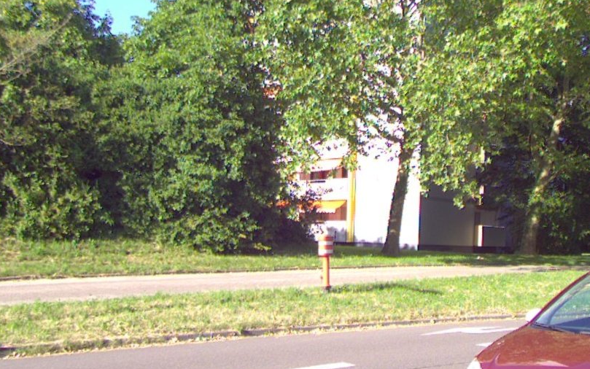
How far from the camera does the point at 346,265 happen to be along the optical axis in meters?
23.0

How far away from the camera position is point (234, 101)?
23364 millimetres

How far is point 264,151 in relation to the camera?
28735 mm

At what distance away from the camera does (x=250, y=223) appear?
74.5 feet

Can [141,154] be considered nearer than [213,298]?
No

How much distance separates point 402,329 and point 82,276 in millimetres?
8160

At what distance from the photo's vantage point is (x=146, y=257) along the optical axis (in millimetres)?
19979

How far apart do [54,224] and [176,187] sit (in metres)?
3.73

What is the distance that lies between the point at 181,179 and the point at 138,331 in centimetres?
1100

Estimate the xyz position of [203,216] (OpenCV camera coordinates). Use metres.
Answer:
(-2.81, 0.93, 21.90)

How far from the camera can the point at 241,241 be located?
22.5m

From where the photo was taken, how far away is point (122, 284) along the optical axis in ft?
51.3

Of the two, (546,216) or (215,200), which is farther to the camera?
(546,216)

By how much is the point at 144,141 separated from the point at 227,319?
1131 cm

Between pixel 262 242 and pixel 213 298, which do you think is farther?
pixel 262 242

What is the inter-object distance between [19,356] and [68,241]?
10587 mm

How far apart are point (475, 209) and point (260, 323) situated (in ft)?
132

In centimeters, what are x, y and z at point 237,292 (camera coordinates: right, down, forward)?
(-116, 209, 1440)

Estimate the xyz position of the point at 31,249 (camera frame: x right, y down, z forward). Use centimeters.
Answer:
(-686, 162, 1848)

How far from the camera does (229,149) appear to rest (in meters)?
22.9

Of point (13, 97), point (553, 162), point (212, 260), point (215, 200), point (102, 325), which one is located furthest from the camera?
point (553, 162)

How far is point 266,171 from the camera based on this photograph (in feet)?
81.6

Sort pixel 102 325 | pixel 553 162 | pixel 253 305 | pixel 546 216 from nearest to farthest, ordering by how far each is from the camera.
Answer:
pixel 102 325 → pixel 253 305 → pixel 553 162 → pixel 546 216
